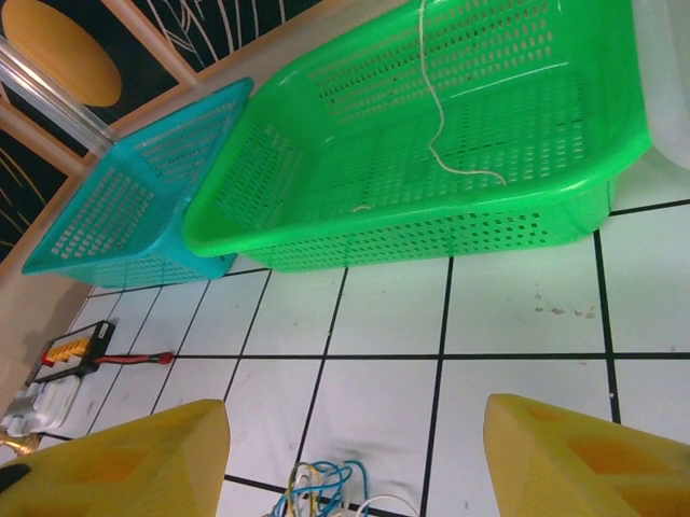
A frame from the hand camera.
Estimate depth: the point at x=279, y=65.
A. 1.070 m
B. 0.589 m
B. 0.589 m
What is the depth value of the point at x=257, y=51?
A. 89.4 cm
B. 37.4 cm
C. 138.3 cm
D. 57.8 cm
D. 57.8 cm
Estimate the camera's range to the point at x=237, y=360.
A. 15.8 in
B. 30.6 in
A. 15.8 in
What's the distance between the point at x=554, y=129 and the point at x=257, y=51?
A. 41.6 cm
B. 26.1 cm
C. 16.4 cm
A. 41.6 cm
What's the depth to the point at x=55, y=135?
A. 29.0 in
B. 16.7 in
A. 29.0 in
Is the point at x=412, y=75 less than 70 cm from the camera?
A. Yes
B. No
A. Yes
